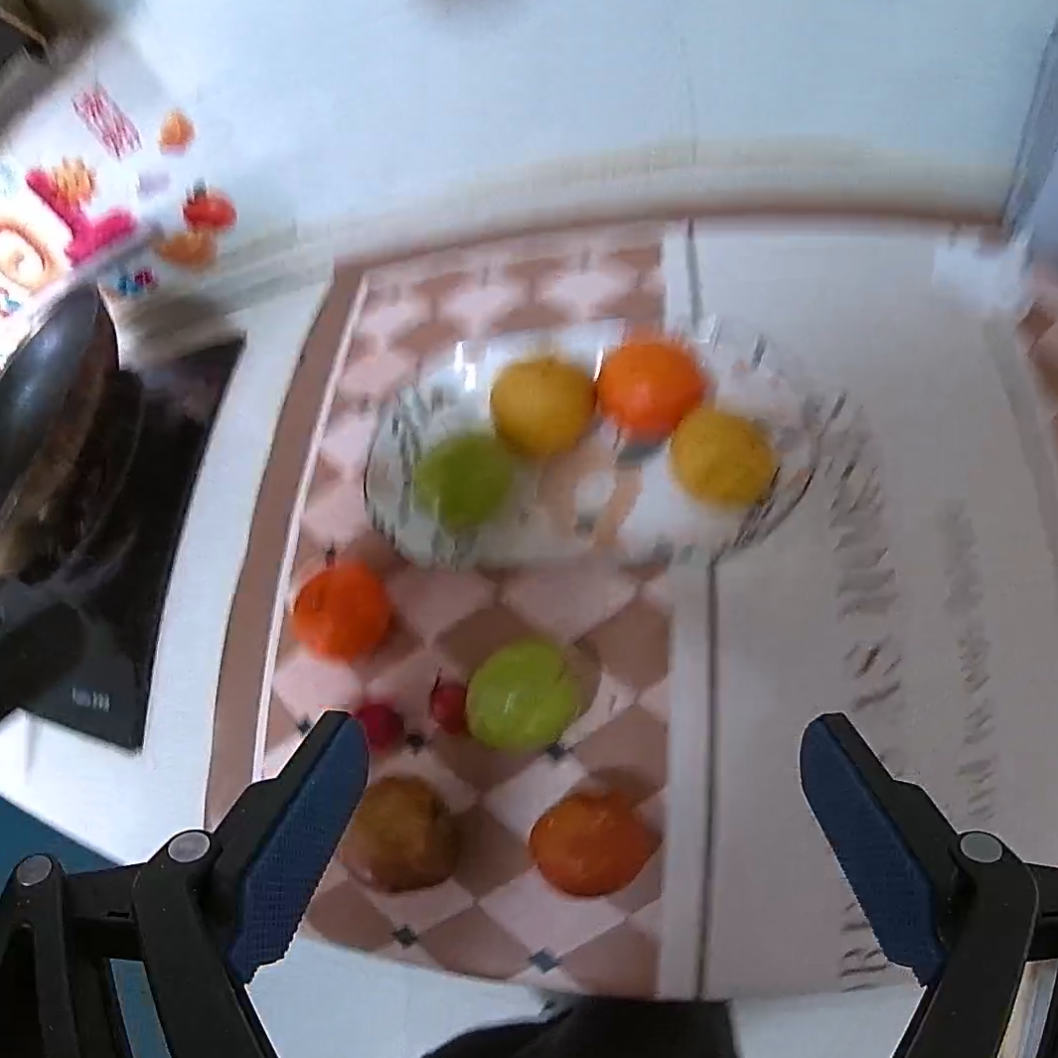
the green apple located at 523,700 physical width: 6 cm.
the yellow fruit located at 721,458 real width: 6 cm.
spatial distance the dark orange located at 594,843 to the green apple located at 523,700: 8 cm.
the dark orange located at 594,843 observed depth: 25 cm.
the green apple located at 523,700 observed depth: 29 cm.
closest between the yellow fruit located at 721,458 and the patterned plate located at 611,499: The yellow fruit.
